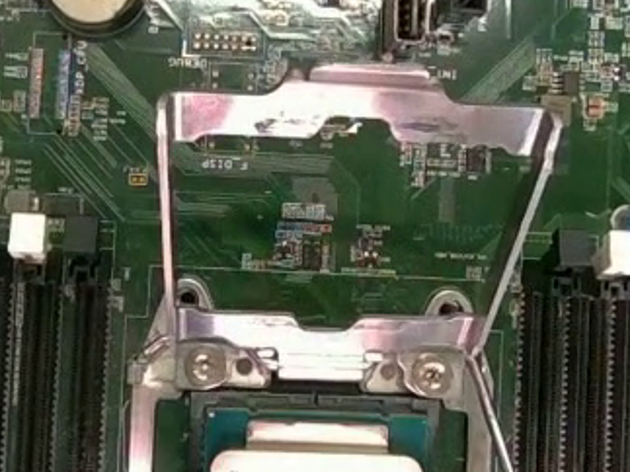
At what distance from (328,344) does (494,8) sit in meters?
0.08

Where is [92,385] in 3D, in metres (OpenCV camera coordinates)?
(-0.045, 0.030, 0.157)

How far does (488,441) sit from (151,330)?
0.07 m

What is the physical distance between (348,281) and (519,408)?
4.5 centimetres

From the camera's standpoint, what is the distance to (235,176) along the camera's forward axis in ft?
0.54

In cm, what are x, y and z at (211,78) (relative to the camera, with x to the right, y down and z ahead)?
(-2.2, -3.4, 16.3)

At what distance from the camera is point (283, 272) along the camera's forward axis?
165 mm

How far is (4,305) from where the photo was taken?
0.15 m

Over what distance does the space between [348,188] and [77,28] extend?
6.6 cm

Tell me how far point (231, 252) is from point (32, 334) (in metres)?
0.04

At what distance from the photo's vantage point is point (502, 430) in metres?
0.17

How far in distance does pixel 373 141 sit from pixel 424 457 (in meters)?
0.07

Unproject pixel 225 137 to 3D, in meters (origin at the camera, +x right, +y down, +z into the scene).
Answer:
(-0.019, -0.021, 0.162)

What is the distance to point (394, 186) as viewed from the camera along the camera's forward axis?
167 mm

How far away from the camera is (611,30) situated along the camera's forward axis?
0.564 feet

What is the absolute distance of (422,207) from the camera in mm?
168

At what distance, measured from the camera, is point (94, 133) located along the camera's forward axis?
0.16m

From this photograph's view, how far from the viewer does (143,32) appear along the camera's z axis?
161 millimetres
